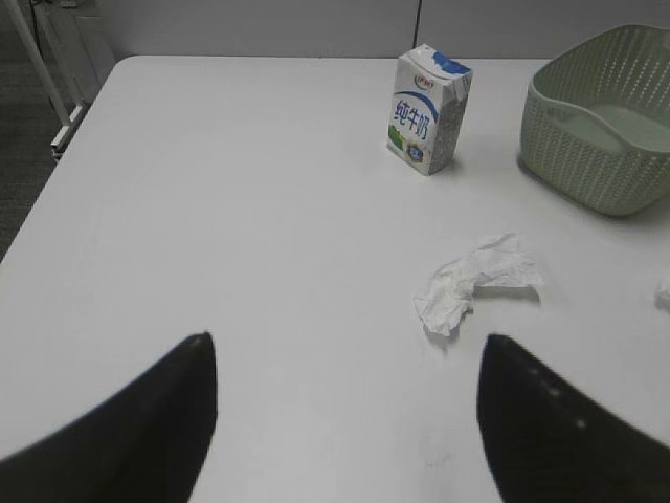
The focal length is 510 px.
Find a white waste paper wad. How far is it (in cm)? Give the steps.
Pixel: (498, 262)
Edge pixels: (417, 314), (525, 255)
Size in pixels = √((525 − 417)² + (314 − 255)²) = 123 px
Actual size ≈ 10.7 cm
Distance from the camera = focal length × actual size / size in pixels = 510 × 10.7 / 123 = 44.4 cm
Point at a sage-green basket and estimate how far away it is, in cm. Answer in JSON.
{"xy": [603, 168], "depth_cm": 45.3}
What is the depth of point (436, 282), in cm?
42.7
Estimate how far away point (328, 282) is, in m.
0.441
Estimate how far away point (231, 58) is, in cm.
69.5
